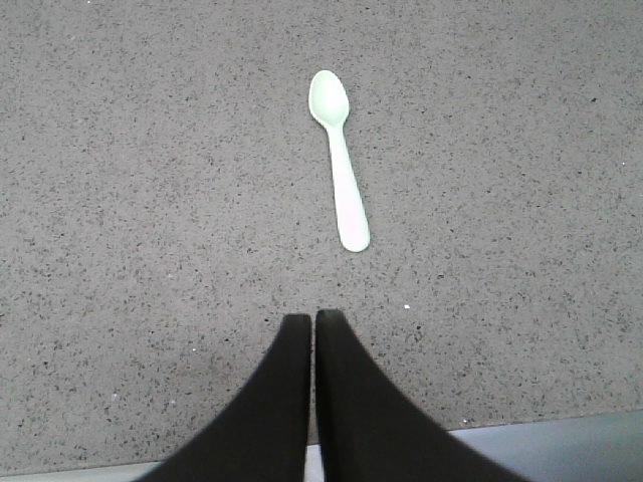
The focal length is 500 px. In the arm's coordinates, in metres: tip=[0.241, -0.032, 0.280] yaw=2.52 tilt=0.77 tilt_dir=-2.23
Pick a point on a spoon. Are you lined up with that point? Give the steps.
Spoon: at (341, 174)
Where the gripper would land, going straight down: (290, 394)
Gap right in the image ≈ 0.035 m
Gap up in the image ≈ 0.154 m
Image right, in the arm's axes = (cos(yaw), sin(yaw)) = (cos(2.52), sin(2.52)) = (-0.813, 0.582)
Image up, in the arm's axes = (-sin(yaw), cos(yaw)) = (-0.582, -0.813)
Move = gap right × image right + gap up × image up = 0.035 × (-0.813, 0.582) + 0.154 × (-0.582, -0.813) = (-0.118, -0.105) m
Goal = tip + move = (0.241, -0.032) + (-0.118, -0.105) = (0.123, -0.137) m
Length of the move = √((-0.118)² + (-0.105)²) = 0.158 m
Lined up (within 0.02 m)? 0.158 ≥ 0.02, so no
